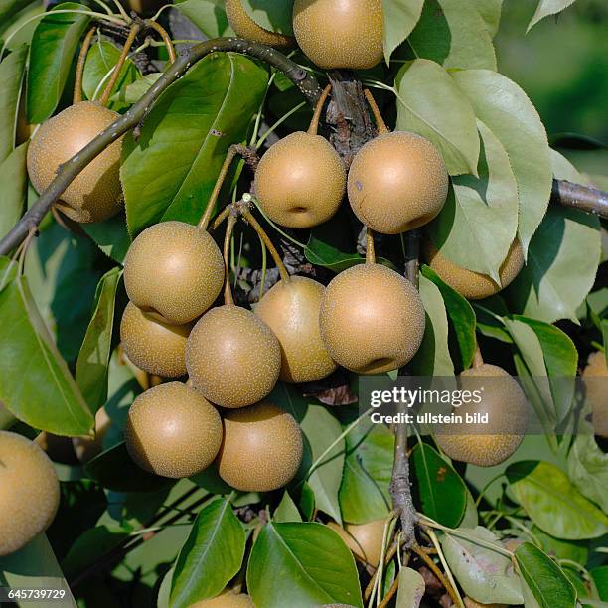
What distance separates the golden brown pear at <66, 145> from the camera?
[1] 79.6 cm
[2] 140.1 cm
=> [1] 79.6 cm
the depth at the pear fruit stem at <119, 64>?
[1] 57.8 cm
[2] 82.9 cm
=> [2] 82.9 cm
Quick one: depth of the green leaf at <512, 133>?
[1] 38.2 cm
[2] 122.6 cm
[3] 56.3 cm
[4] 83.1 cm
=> [4] 83.1 cm
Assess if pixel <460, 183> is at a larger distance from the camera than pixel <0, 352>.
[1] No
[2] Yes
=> [2] Yes
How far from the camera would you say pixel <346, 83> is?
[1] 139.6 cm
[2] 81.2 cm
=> [2] 81.2 cm
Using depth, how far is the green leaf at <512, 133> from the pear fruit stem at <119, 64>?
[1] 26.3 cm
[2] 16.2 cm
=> [1] 26.3 cm
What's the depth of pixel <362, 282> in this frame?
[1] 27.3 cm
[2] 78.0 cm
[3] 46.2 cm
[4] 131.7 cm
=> [2] 78.0 cm
